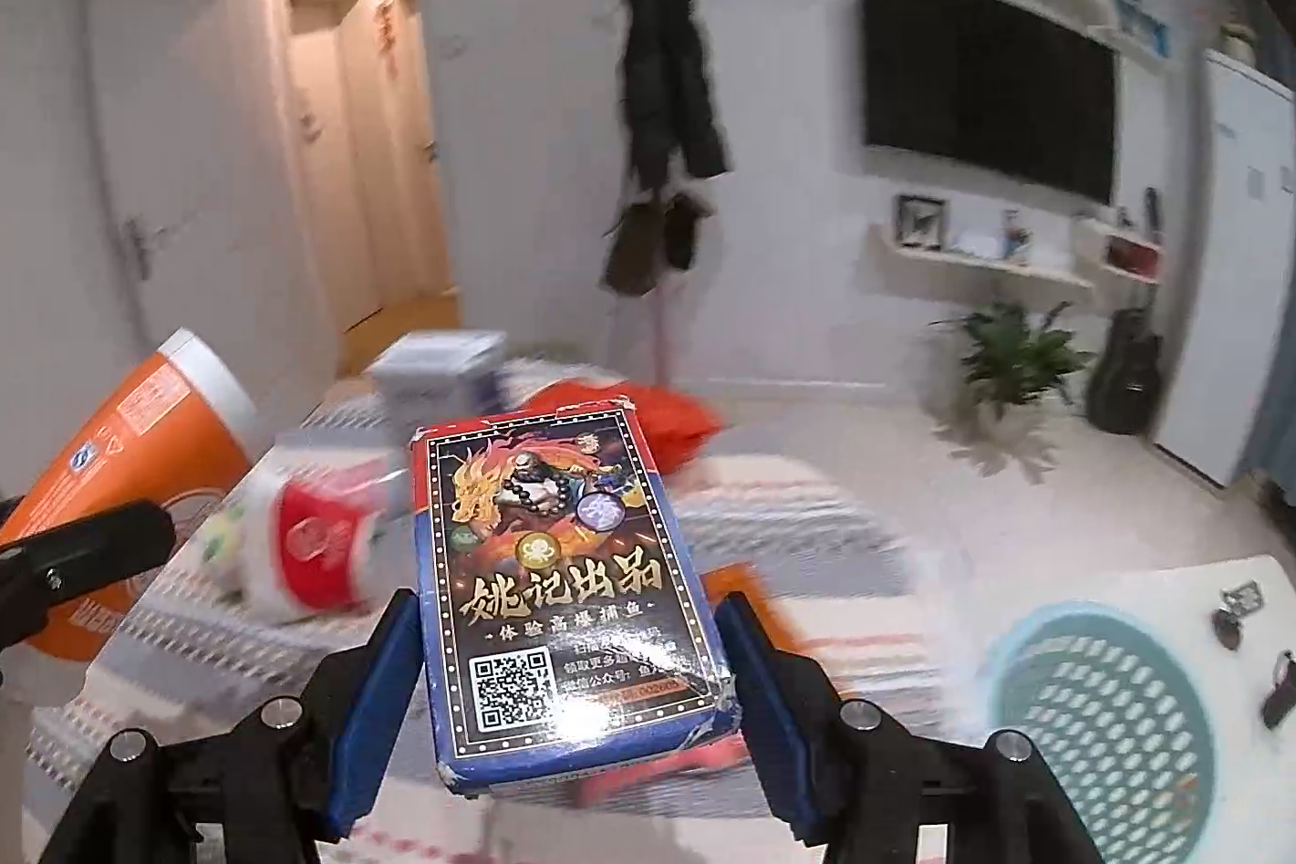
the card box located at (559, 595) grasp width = 2 inches
